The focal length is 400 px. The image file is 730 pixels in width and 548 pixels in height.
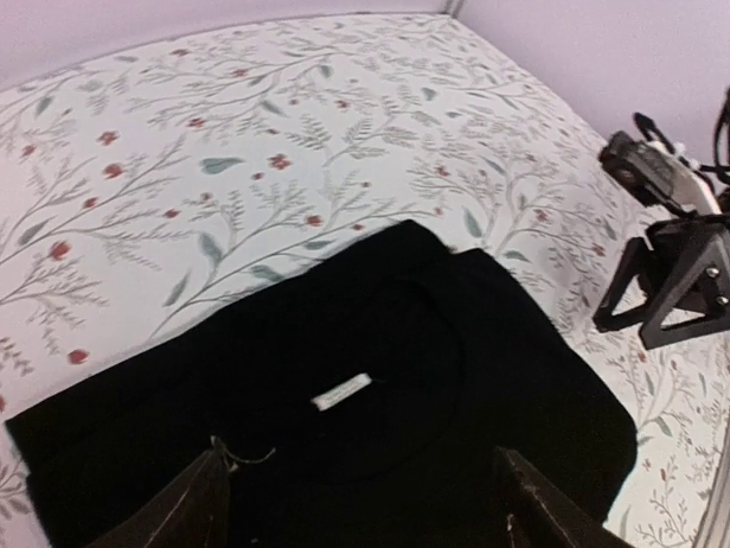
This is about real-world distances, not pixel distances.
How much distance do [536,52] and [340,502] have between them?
2.340ft

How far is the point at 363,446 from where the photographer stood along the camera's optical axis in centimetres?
19.4

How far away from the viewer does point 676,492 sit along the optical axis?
0.24 m

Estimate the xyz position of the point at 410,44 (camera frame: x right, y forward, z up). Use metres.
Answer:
(0.063, 0.485, 0.310)

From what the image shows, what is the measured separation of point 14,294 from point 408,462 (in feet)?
0.81

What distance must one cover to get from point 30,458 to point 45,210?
0.539ft

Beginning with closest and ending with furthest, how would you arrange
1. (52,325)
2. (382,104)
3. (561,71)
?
(52,325) → (382,104) → (561,71)

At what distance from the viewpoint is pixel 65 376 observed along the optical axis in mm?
171

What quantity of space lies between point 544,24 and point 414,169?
47.4 cm

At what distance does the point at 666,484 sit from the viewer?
0.784ft

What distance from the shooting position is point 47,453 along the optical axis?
13.9 cm

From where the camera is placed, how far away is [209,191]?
26.2 centimetres

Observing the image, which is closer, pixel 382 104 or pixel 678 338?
pixel 678 338

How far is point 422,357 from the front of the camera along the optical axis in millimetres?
230

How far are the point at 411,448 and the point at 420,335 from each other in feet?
0.22

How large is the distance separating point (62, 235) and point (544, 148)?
0.48 metres

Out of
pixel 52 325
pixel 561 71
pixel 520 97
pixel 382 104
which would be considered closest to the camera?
pixel 52 325

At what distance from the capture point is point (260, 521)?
15.5 cm

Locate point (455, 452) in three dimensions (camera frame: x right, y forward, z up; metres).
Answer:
(0.049, 0.201, -0.096)

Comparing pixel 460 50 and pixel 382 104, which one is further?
pixel 460 50

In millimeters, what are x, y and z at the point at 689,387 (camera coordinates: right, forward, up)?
(324, 304, -114)

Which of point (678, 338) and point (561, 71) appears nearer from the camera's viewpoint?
point (678, 338)

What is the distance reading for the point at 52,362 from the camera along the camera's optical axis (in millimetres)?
172
